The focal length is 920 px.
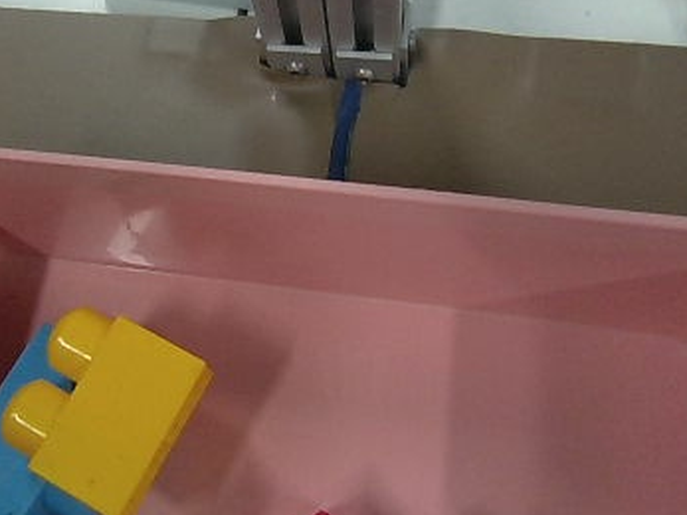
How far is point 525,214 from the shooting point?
291 millimetres

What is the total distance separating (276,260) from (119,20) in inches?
6.39

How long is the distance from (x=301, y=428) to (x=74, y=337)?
10.1cm

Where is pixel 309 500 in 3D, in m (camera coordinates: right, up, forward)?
(-0.014, -0.096, 0.366)

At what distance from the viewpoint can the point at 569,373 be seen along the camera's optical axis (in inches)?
14.75

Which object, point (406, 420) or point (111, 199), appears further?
point (406, 420)

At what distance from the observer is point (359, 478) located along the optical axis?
368mm

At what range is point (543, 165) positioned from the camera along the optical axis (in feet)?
1.322

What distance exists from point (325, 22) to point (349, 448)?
17.4 centimetres

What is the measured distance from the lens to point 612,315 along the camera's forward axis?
1.199 feet

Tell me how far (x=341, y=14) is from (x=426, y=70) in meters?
0.065

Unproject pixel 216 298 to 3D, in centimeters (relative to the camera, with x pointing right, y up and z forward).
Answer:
(-5.5, -1.8, 39.2)

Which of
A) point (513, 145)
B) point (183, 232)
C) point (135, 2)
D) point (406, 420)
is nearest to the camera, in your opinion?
point (183, 232)

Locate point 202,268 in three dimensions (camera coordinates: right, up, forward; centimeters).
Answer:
(-6.0, -0.5, 38.5)

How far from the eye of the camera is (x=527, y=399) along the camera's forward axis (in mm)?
373

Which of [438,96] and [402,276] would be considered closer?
[402,276]

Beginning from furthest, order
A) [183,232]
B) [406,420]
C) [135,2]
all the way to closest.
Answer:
[135,2], [406,420], [183,232]

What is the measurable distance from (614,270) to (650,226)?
0.127ft

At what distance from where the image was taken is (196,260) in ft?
1.229

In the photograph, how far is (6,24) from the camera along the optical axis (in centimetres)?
44.1

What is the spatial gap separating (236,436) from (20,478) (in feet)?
0.284

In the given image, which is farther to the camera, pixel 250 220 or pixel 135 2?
pixel 135 2

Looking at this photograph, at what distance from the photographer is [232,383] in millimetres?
381
